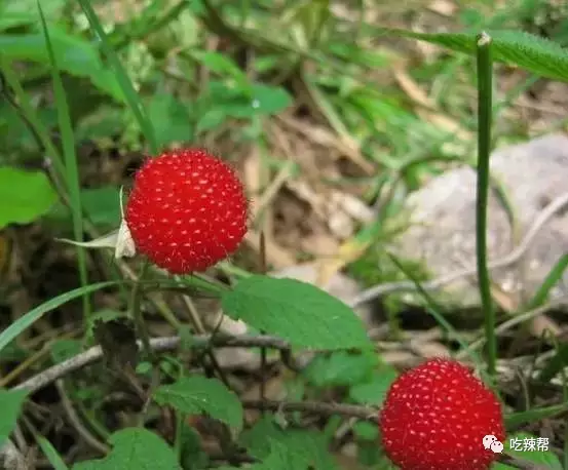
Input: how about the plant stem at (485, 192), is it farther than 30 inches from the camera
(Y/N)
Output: N
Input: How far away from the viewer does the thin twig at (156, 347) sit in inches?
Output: 11.7 inches
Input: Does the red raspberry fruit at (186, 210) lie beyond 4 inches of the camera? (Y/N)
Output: Y
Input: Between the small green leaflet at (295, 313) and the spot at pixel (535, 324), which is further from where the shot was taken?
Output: the spot at pixel (535, 324)
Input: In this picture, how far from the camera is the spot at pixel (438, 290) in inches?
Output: 15.0 inches
